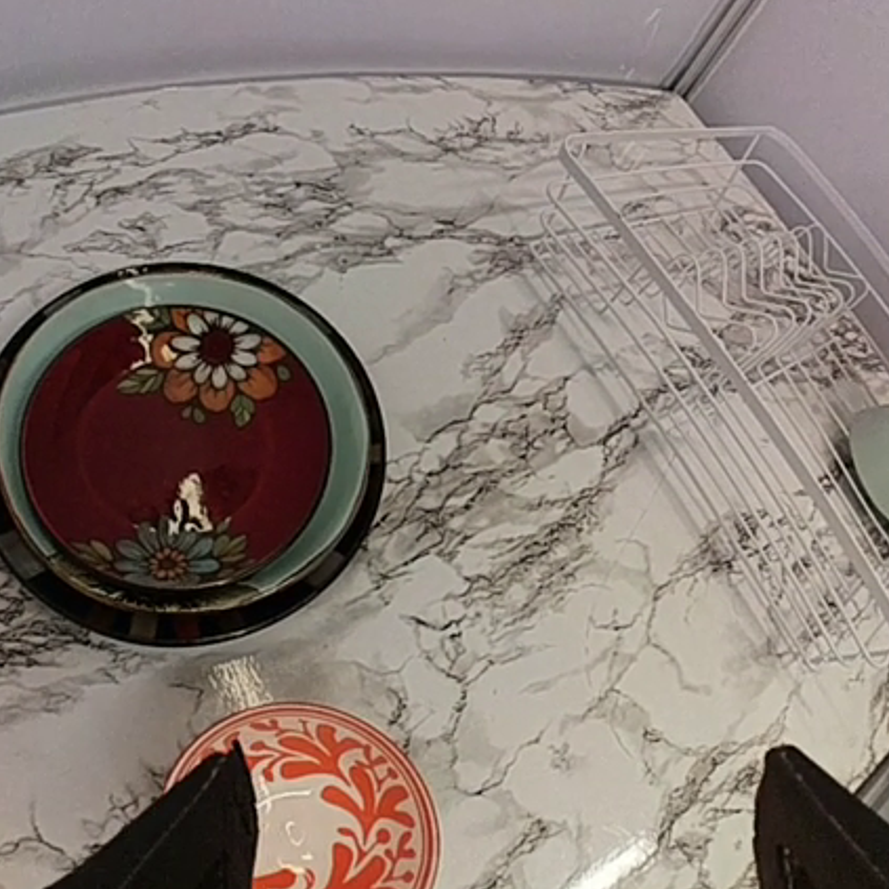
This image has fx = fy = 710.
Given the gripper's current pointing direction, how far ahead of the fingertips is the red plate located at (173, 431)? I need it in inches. Roughly 9.4 in.
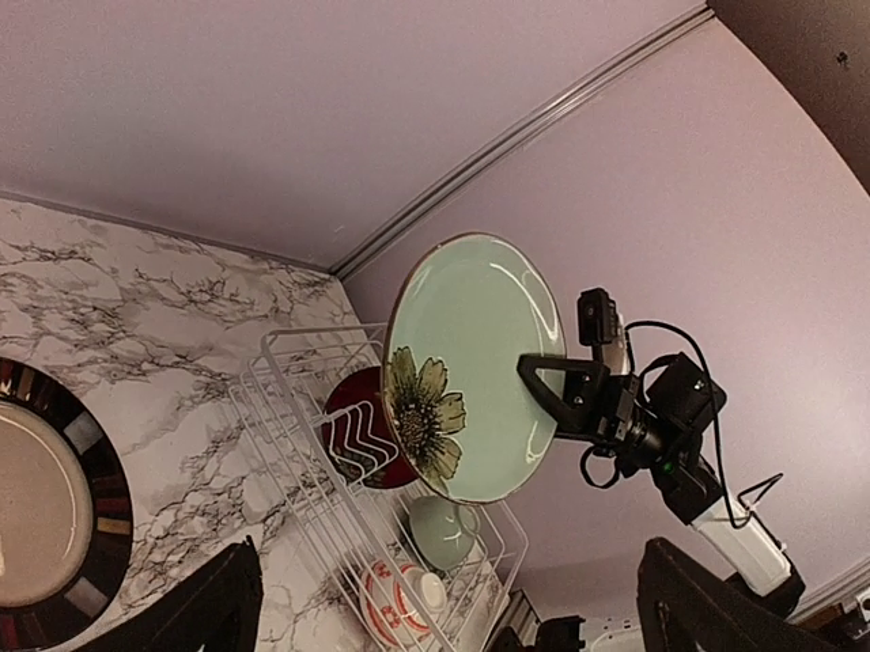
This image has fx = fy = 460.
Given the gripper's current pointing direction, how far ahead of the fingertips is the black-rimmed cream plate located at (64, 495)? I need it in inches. Roughly 4.8 in.
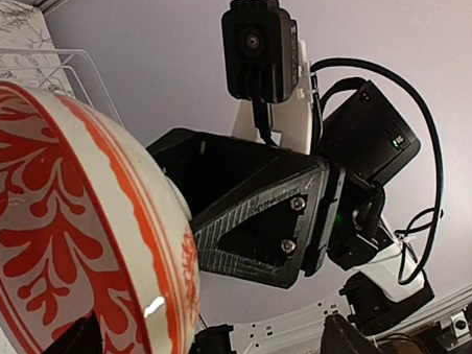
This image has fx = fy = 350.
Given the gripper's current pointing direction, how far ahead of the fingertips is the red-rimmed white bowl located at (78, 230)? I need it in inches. Roughly 1.6 in.
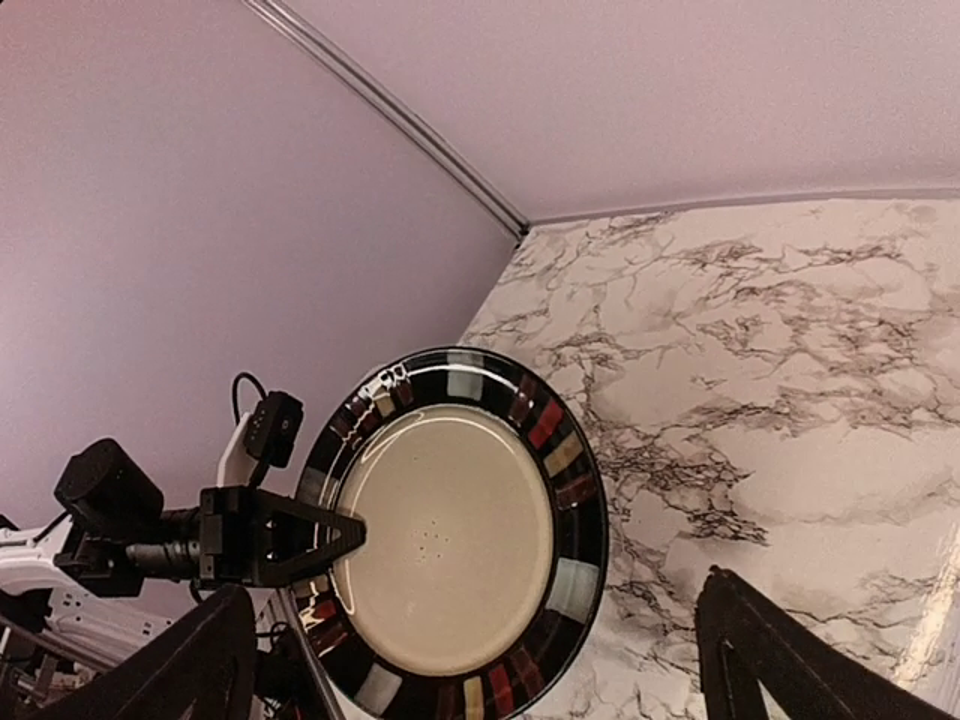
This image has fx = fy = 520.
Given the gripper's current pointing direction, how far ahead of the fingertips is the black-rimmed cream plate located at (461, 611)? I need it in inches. Roughly 4.3 in.
